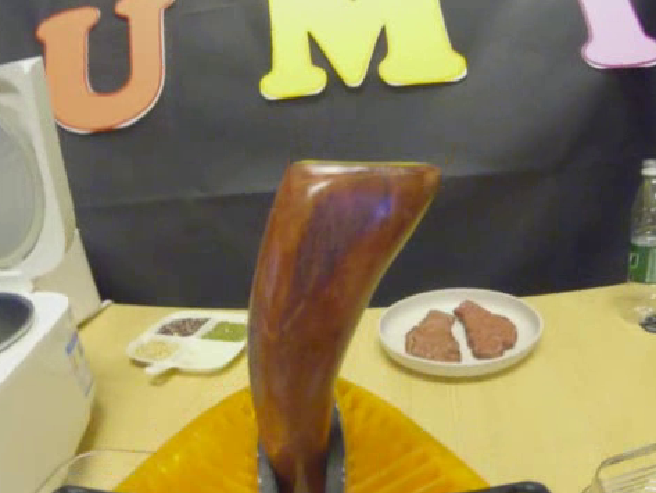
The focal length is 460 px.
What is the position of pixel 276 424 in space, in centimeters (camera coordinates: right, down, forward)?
(-1.1, 4.5, 9.2)

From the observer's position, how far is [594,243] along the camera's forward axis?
71.9cm

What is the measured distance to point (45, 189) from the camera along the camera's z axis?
0.350 m

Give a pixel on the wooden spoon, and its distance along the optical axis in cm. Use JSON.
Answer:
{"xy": [323, 279], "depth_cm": 8.0}

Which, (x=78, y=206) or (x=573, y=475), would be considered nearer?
(x=573, y=475)

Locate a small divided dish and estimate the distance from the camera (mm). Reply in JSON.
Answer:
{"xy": [190, 342], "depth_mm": 578}

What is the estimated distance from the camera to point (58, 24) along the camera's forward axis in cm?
64.5

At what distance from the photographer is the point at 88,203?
744 mm

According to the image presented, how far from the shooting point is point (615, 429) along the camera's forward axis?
31.7 centimetres

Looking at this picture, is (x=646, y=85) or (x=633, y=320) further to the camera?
(x=646, y=85)

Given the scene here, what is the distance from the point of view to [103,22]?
26.02 inches

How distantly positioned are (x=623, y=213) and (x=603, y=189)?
0.226ft

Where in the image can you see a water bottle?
[651,238]

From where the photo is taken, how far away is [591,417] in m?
0.345

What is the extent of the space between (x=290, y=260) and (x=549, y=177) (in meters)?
0.747

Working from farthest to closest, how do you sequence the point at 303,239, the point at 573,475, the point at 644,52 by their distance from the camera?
the point at 644,52
the point at 573,475
the point at 303,239

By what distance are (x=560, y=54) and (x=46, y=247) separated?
2.721 ft

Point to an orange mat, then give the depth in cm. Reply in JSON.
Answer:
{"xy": [372, 447], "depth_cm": 10.4}

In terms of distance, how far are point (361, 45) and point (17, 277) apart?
661 millimetres

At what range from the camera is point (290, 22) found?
2.268ft

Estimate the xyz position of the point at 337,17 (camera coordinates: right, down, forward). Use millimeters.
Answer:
(24, -453, 685)
